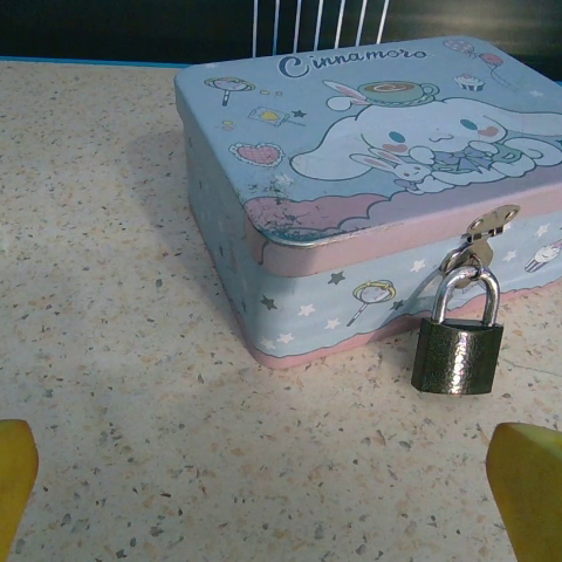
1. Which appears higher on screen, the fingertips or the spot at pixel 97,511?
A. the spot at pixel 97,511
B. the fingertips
B
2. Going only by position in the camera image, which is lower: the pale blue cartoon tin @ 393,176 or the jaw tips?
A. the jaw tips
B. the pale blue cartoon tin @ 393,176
A
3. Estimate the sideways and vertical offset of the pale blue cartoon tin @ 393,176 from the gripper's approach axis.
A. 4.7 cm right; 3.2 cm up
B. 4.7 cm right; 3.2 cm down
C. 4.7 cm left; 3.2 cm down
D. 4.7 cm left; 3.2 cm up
A
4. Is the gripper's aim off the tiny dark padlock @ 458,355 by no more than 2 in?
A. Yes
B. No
B
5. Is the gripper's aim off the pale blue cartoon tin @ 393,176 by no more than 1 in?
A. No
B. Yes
A
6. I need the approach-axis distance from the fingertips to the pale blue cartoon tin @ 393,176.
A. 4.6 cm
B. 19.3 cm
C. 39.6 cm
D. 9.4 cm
D
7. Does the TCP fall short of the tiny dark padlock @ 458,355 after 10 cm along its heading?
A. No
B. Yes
A
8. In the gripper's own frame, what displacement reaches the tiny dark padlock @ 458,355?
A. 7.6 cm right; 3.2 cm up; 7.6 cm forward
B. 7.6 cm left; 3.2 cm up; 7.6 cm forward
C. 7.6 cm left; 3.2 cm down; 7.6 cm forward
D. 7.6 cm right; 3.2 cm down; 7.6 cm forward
D
